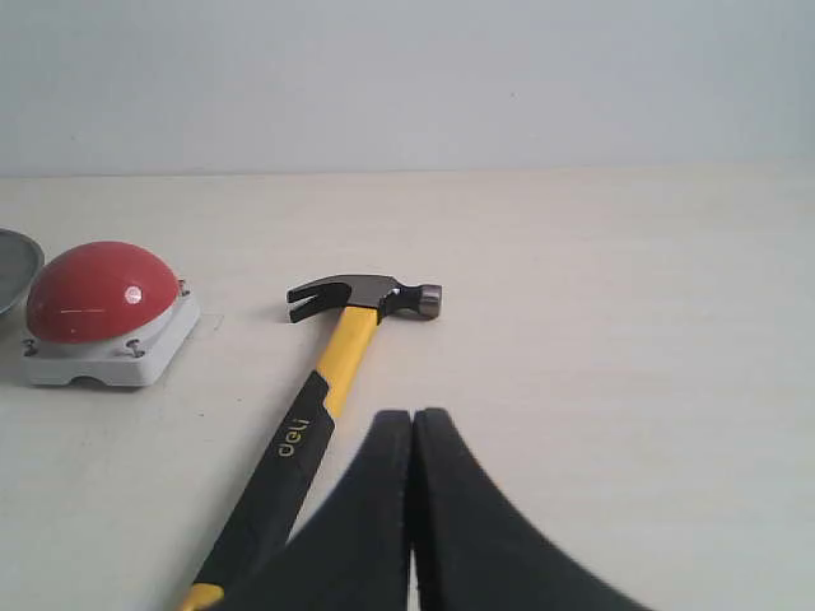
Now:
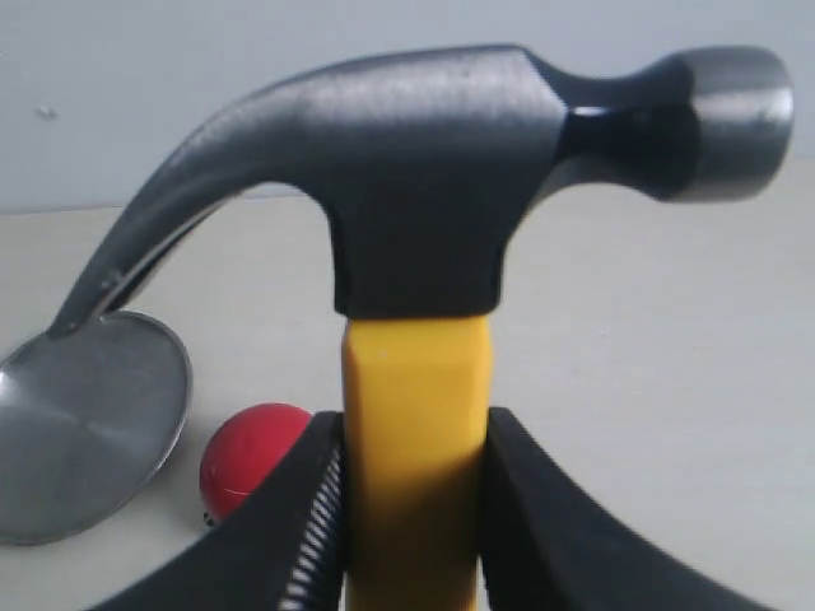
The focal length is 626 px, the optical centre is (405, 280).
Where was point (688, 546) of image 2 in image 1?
[525, 378]
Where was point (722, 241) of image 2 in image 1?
[561, 204]
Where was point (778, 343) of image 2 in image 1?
[607, 258]
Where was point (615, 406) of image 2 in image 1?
[465, 294]
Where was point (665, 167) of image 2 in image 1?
moved
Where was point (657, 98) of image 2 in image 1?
moved
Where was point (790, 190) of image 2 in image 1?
[615, 180]
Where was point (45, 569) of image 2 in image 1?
out of view
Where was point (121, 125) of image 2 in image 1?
[25, 71]
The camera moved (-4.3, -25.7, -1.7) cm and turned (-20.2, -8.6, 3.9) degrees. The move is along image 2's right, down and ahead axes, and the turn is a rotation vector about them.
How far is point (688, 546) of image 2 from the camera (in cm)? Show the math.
Match in image 1: (525, 378)
Lens distortion: small
Corrected for the turn = (525, 378) rotated by (20.2, 8.6, -3.9) degrees = (628, 142)
Disparity in y = 142 − 546 = -404 px
Pixels from centre = 142 − 280 = -138 px
Depth = (focal length × move down − pixels from centre × move ahead) ÷ disparity = (626 × (-25.7) − (-138) × (-1.7)) ÷ (-404) = (-16088.2 − 234.6) ÷ (-404) = -16322.8 ÷ (-404) = 40.4 cm
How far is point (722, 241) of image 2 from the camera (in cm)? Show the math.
Match in image 1: (561, 204)
Lens distortion: small
Corrected for the turn = (561, 204) rotated by (20.2, 8.6, -3.9) degrees = (678, -69)
Disparity in y = -69 − 241 = -310 px
Pixels from centre = -69 − 280 = -349 px
Depth = (focal length × move down − pixels from centre × move ahead) ÷ disparity = (626 × (-25.7) − (-349) × (-1.7)) ÷ (-310) = (-16088.2 − 593.3) ÷ (-310) = -16681.5 ÷ (-310) = 53.8 cm
